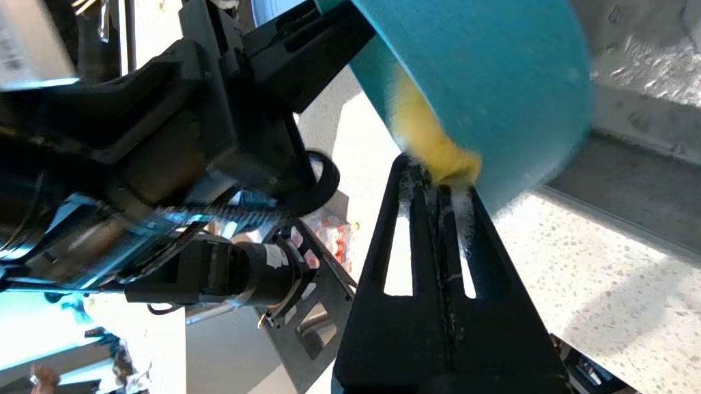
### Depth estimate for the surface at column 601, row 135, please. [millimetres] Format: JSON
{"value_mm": 472}

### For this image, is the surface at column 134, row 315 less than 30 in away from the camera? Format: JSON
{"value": false}

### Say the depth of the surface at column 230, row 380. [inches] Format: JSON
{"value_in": 76.4}

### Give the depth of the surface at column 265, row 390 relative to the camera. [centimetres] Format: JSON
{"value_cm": 199.4}

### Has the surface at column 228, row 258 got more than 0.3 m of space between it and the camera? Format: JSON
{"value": true}

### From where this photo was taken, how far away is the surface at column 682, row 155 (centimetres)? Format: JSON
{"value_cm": 41.3}

